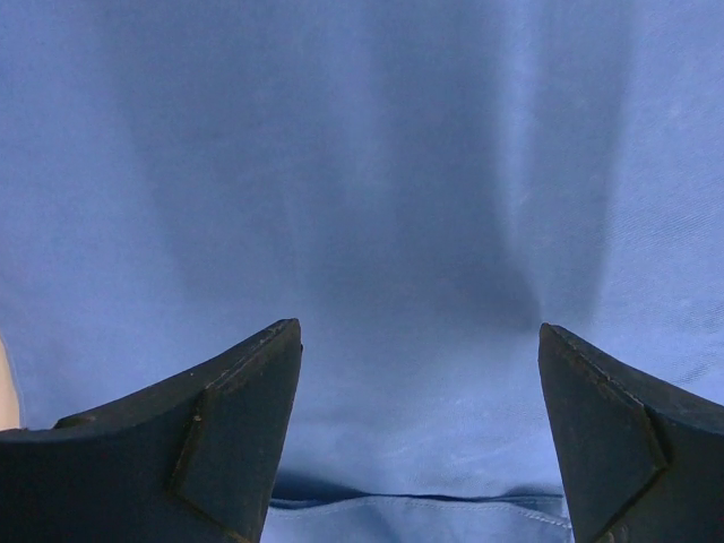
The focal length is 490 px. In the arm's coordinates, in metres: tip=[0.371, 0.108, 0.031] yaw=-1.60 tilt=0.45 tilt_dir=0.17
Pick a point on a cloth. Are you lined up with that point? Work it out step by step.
Cloth: pixel (445, 172)
Spot straight below the gripper: (421, 313)
Offset right in the picture ~ 0.007 m
Offset up in the picture ~ 0.047 m
Picture right, in the arm's axes = (cos(yaw), sin(yaw)) = (cos(-1.60), sin(-1.60)) = (-0.029, -1.000)
Picture up, in the arm's axes = (-sin(yaw), cos(yaw)) = (1.000, -0.029)
Move = offset right * picture right + offset up * picture up = 0.007 * (-0.029, -1.000) + 0.047 * (1.000, -0.029) = (0.047, -0.008) m
Target = tip + move = (0.371, 0.108) + (0.047, -0.008) = (0.418, 0.100) m
Length of the move = sqrt(0.047**2 + (-0.008)**2) = 0.048 m
Lined up (within 0.02 m)? 0.048 >= 0.02, so no
